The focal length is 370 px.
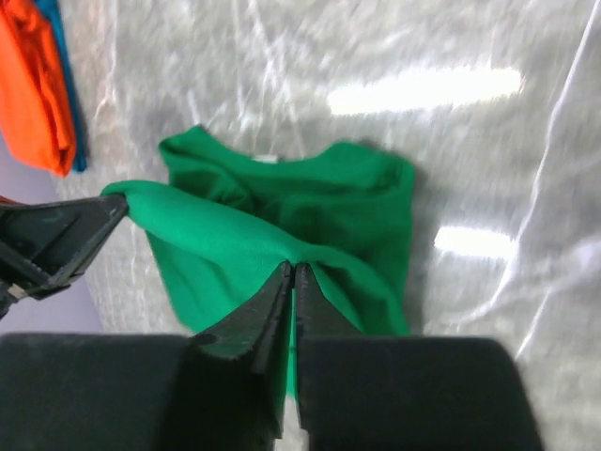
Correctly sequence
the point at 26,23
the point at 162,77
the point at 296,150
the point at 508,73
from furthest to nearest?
the point at 26,23
the point at 162,77
the point at 296,150
the point at 508,73

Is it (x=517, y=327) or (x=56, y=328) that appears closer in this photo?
(x=517, y=327)

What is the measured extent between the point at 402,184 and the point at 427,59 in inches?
2.46

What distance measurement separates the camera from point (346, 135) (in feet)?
0.719

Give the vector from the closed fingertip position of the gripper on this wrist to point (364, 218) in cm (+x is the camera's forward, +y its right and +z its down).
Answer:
(6.3, 3.8, -2.1)

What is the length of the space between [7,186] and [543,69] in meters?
0.769

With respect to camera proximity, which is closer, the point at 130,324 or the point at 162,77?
the point at 162,77

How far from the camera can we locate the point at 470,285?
0.198m

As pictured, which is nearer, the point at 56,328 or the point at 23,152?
the point at 23,152

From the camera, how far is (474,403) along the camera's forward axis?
3.0 centimetres

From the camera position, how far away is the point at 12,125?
19.83 inches

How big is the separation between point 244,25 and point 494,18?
0.156 meters

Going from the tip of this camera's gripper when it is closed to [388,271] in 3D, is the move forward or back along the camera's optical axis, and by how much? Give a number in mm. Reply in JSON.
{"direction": "forward", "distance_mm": 67}

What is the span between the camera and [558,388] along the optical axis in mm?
185

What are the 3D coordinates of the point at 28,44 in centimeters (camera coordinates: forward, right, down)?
(40.9, -31.3, -20.0)

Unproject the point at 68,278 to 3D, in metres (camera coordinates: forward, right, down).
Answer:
(0.296, -0.194, 0.045)

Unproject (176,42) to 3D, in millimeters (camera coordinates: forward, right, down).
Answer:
(294, -106, -145)

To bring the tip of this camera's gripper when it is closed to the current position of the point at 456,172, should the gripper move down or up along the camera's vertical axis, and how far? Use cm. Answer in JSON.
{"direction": "up", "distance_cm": 4.4}

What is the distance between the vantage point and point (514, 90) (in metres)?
0.157

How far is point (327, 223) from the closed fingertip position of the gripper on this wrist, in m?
0.082

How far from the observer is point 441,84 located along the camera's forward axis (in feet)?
0.576

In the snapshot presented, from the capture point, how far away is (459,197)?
0.615 ft

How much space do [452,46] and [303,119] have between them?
0.321 feet

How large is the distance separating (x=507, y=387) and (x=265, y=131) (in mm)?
248

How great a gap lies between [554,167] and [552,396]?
0.392ft

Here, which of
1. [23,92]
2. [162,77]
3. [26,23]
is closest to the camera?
[162,77]

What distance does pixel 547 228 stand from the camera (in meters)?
0.166
